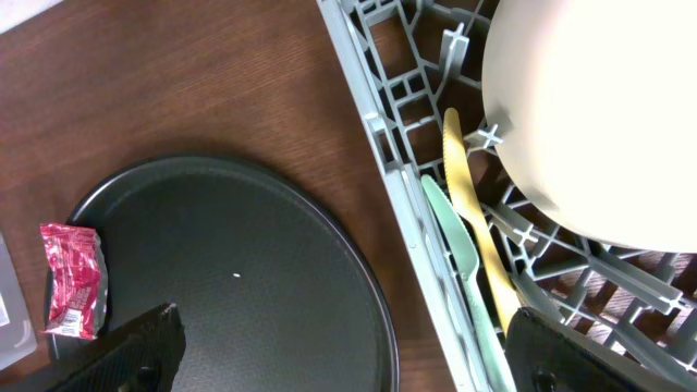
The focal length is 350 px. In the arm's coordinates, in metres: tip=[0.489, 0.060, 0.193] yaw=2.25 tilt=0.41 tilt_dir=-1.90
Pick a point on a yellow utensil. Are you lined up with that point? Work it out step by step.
Yellow utensil: at (461, 186)
Going straight down, the gripper lands at: (401, 218)
Error right in the image ≈ 0.042 m
Error up in the image ≈ 0.029 m
Image right, in the arm's axes = (cos(yaw), sin(yaw)) = (cos(2.25), sin(2.25)) = (-0.628, 0.778)
Image up, in the arm's axes = (-sin(yaw), cos(yaw)) = (-0.778, -0.628)
Move = error right × image right + error up × image up = 0.042 × (-0.628, 0.778) + 0.029 × (-0.778, -0.628) = (-0.049, 0.014) m
New position = tip + move = (0.489, 0.060) + (-0.049, 0.014) = (0.440, 0.074) m
Distance to move = √((-0.049)² + 0.014²) = 0.051 m
Lined up (within 0.02 m)? 0.051 ≥ 0.02, so no
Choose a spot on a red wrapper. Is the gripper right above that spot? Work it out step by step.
Red wrapper: at (71, 243)
Going straight down, the gripper lands at: (401, 218)
Error right in the image ≈ -0.318 m
Error up in the image ≈ -0.034 m
Image right, in the arm's axes = (cos(yaw), sin(yaw)) = (cos(2.25), sin(2.25)) = (-0.628, 0.778)
Image up, in the arm's axes = (-sin(yaw), cos(yaw)) = (-0.778, -0.628)
Move = error right × image right + error up × image up = -0.318 × (-0.628, 0.778) + (-0.034) × (-0.778, -0.628) = (0.226, -0.226) m
New position = tip + move = (0.489, 0.060) + (0.226, -0.226) = (0.715, -0.166) m
Distance to move = √(0.226² + (-0.226)²) = 0.320 m
Lined up (within 0.02 m)? 0.320 ≥ 0.02, so no
